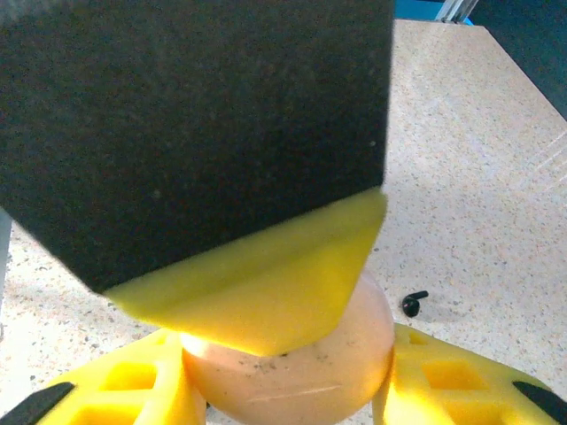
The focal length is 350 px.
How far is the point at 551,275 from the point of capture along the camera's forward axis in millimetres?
356

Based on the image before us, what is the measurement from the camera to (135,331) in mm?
245

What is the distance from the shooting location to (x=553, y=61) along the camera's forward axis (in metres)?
0.536

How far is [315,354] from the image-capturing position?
0.068 m

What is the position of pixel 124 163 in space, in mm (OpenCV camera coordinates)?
(-17, -6, 37)

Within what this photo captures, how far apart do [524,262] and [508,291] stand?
47mm

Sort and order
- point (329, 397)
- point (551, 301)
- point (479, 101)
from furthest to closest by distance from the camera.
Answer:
point (479, 101) > point (551, 301) > point (329, 397)

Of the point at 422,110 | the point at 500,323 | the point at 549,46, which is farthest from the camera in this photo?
the point at 549,46

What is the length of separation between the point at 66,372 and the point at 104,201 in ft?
0.806

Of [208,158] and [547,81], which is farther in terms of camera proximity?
[547,81]

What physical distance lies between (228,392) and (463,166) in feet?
1.394

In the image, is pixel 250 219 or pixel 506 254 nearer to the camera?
pixel 250 219

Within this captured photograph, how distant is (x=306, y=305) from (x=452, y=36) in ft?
2.235

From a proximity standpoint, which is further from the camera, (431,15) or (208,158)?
(431,15)

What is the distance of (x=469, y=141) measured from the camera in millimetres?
444

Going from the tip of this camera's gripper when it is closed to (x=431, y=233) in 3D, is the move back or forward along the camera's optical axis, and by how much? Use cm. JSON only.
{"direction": "forward", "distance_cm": 25.8}

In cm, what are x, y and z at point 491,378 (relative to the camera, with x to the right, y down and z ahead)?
(3.8, 3.0, 6.3)

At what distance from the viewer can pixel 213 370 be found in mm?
70

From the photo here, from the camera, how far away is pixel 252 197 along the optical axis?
1.70 inches

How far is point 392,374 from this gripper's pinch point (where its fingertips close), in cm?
3.1

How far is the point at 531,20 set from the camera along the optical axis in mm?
559

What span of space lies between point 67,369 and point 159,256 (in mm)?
241

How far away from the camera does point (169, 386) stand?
6.2 centimetres

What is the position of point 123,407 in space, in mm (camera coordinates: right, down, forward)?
(-27, 32, 57)

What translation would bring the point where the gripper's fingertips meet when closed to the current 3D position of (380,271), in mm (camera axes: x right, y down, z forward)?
(86, 16, 223)

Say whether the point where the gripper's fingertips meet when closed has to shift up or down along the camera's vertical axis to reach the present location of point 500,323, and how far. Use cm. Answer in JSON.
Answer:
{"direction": "down", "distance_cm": 6.4}

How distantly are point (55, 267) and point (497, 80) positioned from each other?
0.635m
